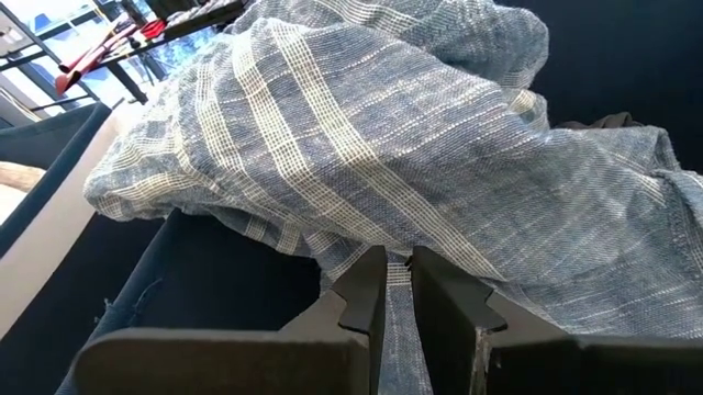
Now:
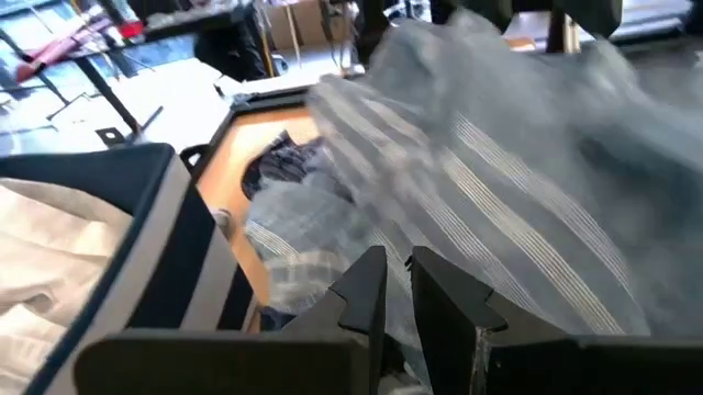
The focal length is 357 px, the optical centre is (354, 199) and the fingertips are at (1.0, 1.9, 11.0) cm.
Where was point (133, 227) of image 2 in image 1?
[41, 186]
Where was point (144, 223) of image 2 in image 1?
[63, 181]
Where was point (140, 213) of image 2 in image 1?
[53, 169]
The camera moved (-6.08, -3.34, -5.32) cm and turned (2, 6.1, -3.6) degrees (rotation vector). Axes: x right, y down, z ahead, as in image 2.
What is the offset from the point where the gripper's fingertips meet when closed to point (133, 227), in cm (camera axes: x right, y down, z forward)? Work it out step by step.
Same point in image 1: (41, 186)
Lens distortion: small
Corrected for the turn = (41, 186) rotated by (-2, -6.1, 3.6) degrees = (-32, 175)
Disparity in x = -32 - 133 = -165 px
Pixels from centre = -32 - 354 = -386 px
Depth = (focal length * move right - pixels from centre * move ahead) / disparity = (357 * (-6.08) - (-386) * (-5.32)) / (-165) = (-2170.56 - 2053.52) / (-165) = -4224.08 / (-165) = 25.6 cm
Right of the camera ~ -16.1 cm
Down from the camera ~ 2.0 cm
From the fingertips = (right, down, depth) - fingertips = (-16.1, 2.0, 25.6) - (1.0, 1.9, 11.0) = (-17.1, 0.1, 14.6) cm
Between the fingers? no
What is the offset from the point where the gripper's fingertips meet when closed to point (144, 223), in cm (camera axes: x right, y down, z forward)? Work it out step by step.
Same point in image 1: (63, 181)
Lens distortion: small
Corrected for the turn = (63, 181) rotated by (-2, -6.1, 3.6) degrees = (-4, 171)
Disparity in x = -4 - 144 = -148 px
Pixels from centre = -4 - 354 = -358 px
Depth = (focal length * move right - pixels from centre * move ahead) / disparity = (357 * (-6.08) - (-358) * (-5.32)) / (-148) = (-2170.56 - 1904.56) / (-148) = -4075.12 / (-148) = 27.5 cm
Right of the camera ~ -16.4 cm
Down from the camera ~ 1.8 cm
From the fingertips = (right, down, depth) - fingertips = (-16.4, 1.8, 27.5) - (1.0, 1.9, 11.0) = (-17.4, -0.1, 16.5) cm
Between the fingers? no
